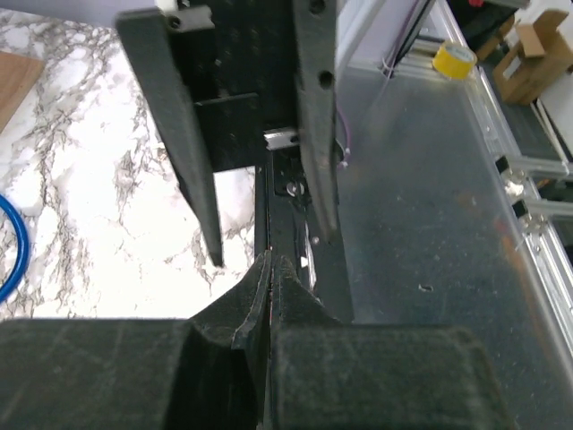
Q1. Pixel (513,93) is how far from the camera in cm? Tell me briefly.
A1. About 237cm.

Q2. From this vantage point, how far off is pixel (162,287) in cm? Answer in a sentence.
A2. It's 48cm away.

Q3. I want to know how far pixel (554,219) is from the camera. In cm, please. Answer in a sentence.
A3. Its depth is about 71cm.

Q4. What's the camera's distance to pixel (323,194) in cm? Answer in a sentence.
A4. The camera is 17cm from pixel (323,194).

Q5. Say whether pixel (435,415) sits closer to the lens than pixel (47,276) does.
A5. yes

